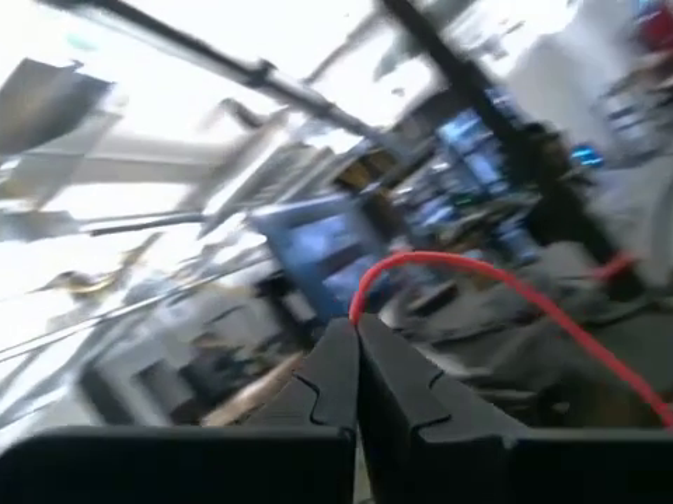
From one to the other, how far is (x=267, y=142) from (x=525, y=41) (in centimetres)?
268.8

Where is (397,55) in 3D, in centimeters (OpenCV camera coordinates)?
(50.2, -163.7, 380.1)

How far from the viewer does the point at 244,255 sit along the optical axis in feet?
15.909

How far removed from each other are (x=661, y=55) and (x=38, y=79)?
208.52 inches

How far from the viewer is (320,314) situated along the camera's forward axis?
1076mm

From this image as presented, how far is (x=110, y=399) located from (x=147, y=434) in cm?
221.4

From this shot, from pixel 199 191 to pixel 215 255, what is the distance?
70.5 cm

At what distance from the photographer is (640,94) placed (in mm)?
4609

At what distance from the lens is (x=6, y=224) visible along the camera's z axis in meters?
3.102

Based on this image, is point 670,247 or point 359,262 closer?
point 359,262

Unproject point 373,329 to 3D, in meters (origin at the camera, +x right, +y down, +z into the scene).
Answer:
(0.008, 0.016, 0.095)

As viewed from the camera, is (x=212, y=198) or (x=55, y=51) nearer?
(x=55, y=51)

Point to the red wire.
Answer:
(359, 311)

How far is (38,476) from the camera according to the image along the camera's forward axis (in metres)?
0.033

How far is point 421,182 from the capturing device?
14.542 feet

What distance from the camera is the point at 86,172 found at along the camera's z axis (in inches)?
129.28

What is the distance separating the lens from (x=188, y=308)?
4.765 m

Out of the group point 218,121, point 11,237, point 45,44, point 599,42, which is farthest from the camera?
point 599,42
